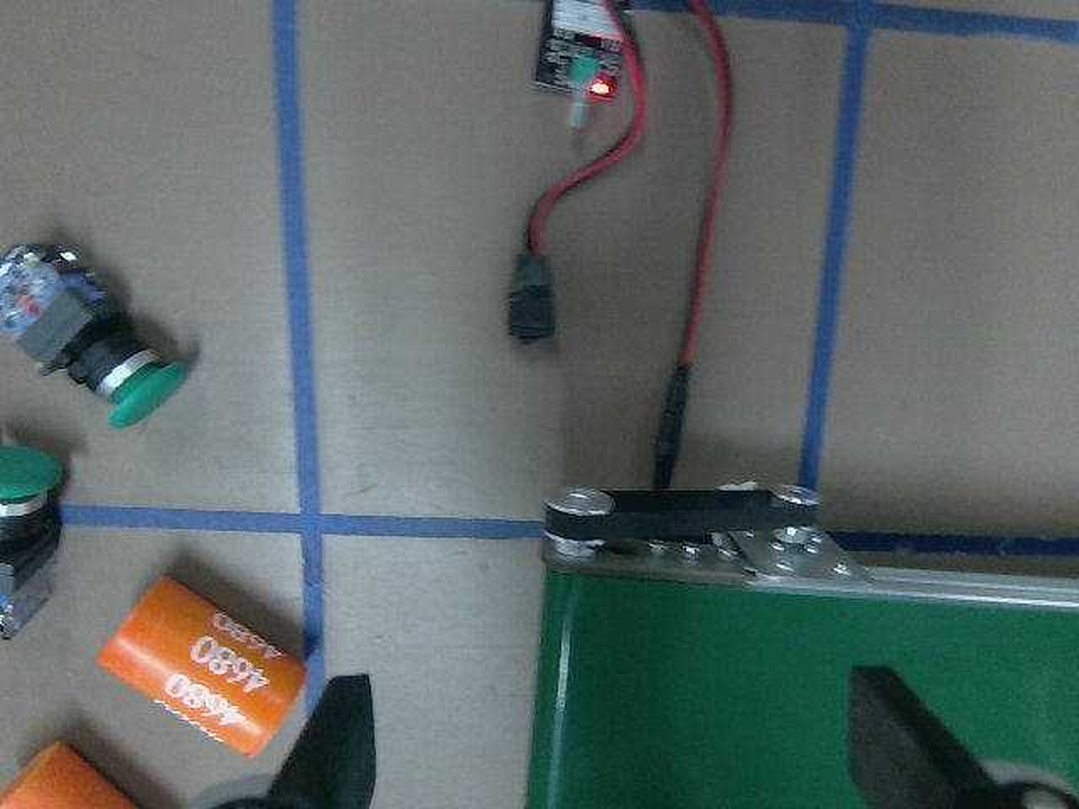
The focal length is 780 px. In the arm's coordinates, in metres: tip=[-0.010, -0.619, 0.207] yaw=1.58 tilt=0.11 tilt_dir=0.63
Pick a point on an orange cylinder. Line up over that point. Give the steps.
Orange cylinder: at (177, 649)
Spot straight below the gripper: (543, 439)
Gap right in the picture ≈ -0.165 m
Gap up in the picture ≈ -0.081 m
Picture right, in the arm's axes = (cos(yaw), sin(yaw)) = (cos(1.58), sin(1.58)) = (-0.009, 1.000)
Picture up, in the arm's axes = (-sin(yaw), cos(yaw)) = (-1.000, -0.009)
Move = gap right * picture right + gap up * picture up = -0.165 * (-0.009, 1.000) + (-0.081) * (-1.000, -0.009) = (0.082, -0.164) m
Goal = tip + move = (-0.010, -0.619) + (0.082, -0.164) = (0.072, -0.783) m
Distance to move = sqrt(0.082^2 + (-0.164)^2) = 0.183 m
Already lined up (within 0.02 m)? 0.183 >= 0.02, so no
